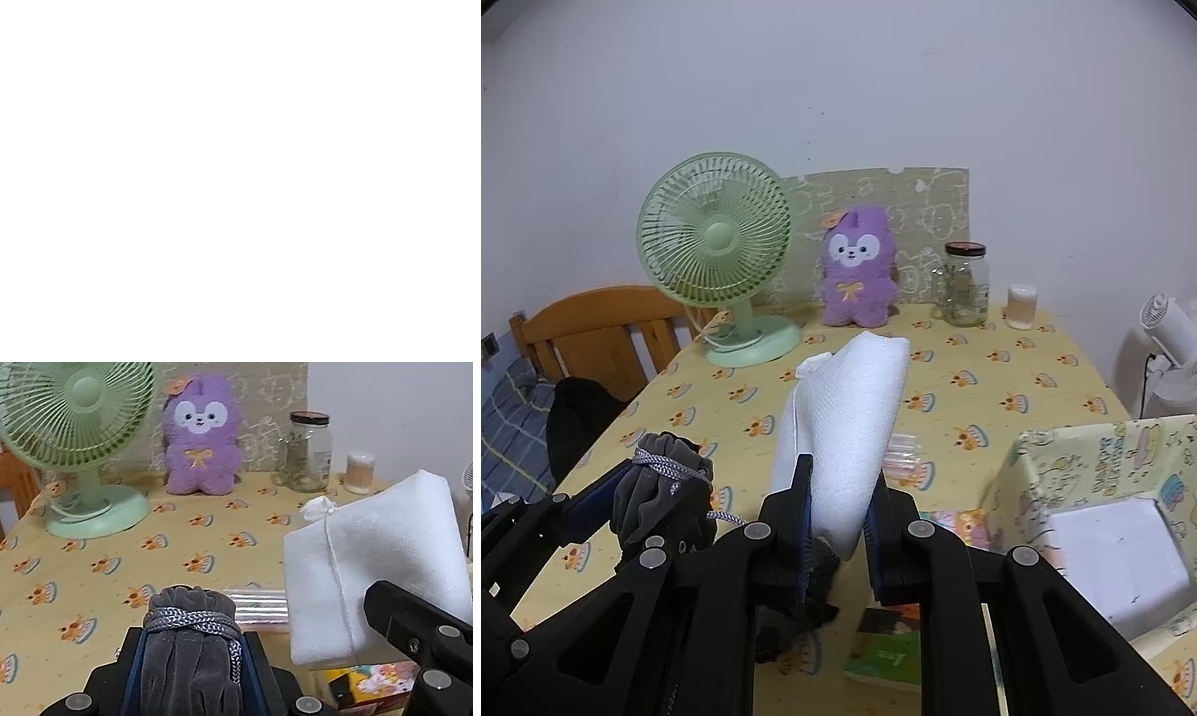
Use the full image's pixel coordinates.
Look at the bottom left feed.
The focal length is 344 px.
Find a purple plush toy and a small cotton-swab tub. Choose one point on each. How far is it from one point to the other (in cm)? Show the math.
Purple plush toy: pixel (199, 435), depth ~ 56.4 cm
Small cotton-swab tub: pixel (361, 472), depth ~ 57.8 cm
Gap in the image plane ~ 30.9 cm
Depth gap = 57.8 - 56.4 = 1.4 cm
Distance = sqrt(gap in the image plane**2 + depth gap**2) = sqrt(30.9**2 + 1.4**2) = 30.9 cm
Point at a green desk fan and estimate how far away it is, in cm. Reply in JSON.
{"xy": [74, 411], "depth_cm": 35.9}
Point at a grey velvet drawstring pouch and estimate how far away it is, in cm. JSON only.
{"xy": [188, 678], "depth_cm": 10.1}
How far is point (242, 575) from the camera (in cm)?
39.5
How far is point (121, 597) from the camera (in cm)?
37.1
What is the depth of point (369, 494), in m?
0.59
